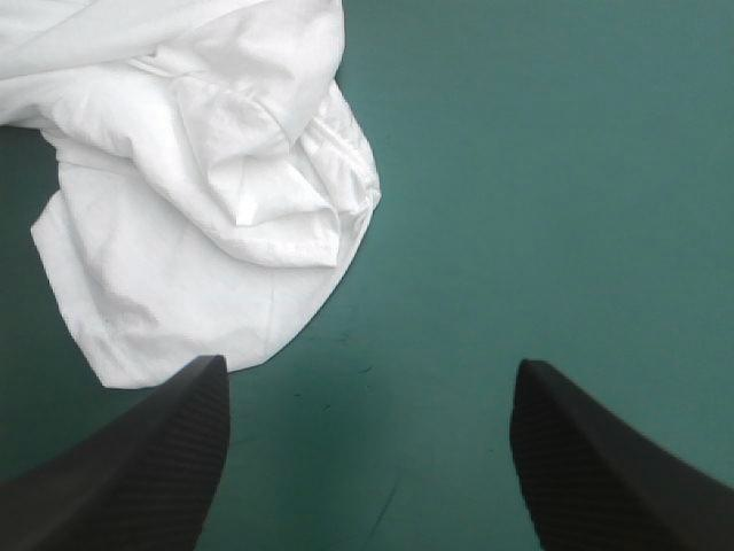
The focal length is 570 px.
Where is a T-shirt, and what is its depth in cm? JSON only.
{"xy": [194, 183], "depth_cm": 34.5}
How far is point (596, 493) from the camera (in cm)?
8.4
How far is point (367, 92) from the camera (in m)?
0.389
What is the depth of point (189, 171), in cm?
34.7
